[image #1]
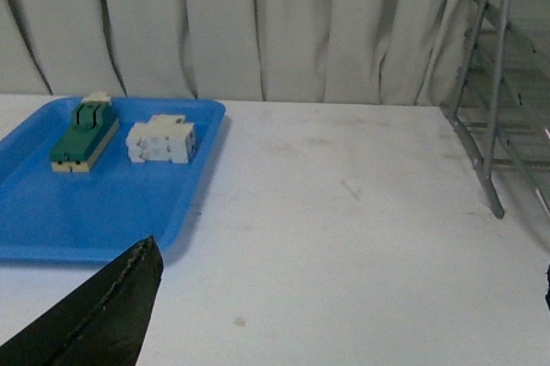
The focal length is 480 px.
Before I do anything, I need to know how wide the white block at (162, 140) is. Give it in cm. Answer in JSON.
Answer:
{"result_cm": 8.3}
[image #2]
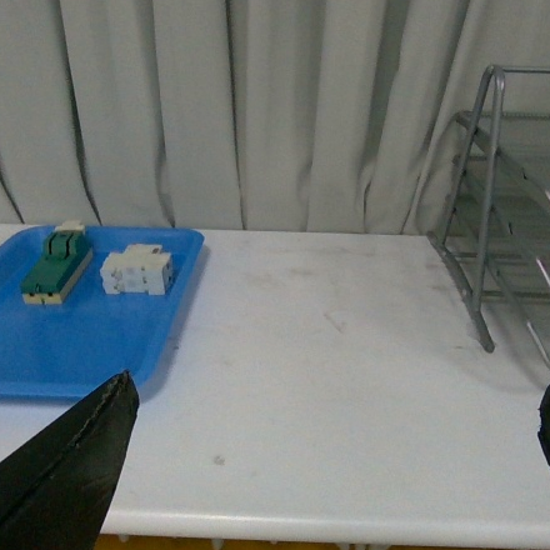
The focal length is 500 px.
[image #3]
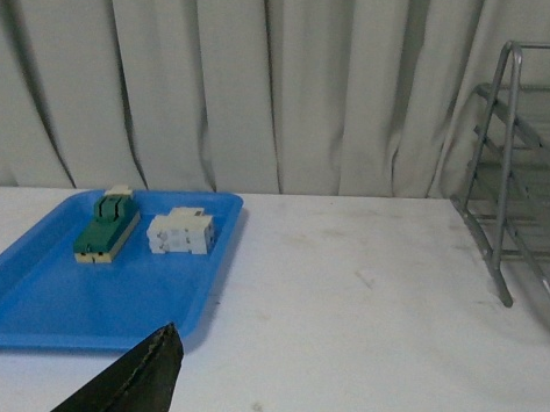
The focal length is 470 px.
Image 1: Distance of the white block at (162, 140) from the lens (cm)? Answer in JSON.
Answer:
{"result_cm": 60.0}
